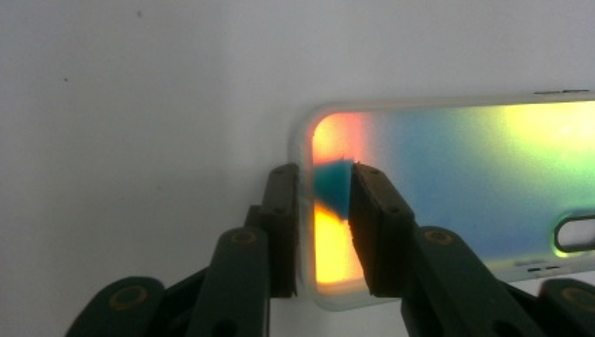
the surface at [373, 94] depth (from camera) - 11.4 cm
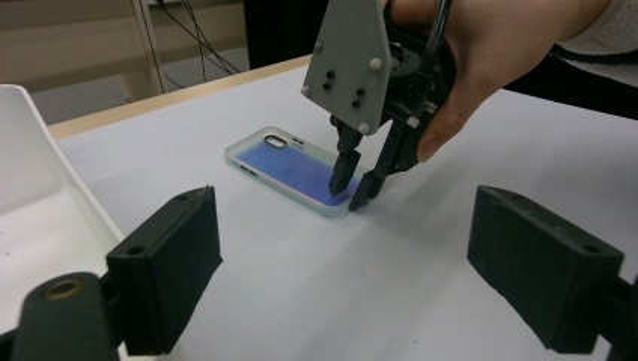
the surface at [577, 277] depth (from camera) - 6.2 cm
